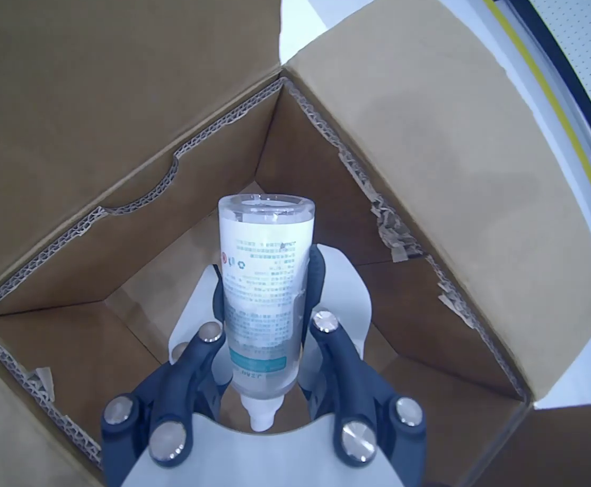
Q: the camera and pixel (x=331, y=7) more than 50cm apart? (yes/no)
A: Yes.
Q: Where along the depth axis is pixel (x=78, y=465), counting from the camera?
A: Somewhere near 11cm.
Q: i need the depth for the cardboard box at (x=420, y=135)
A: I'd say 17cm.
